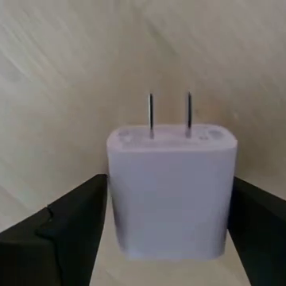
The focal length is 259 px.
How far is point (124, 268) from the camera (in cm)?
12.6
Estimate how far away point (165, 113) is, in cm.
10.1
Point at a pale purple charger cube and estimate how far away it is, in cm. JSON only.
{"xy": [172, 190], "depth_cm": 8.5}
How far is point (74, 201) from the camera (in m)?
0.078
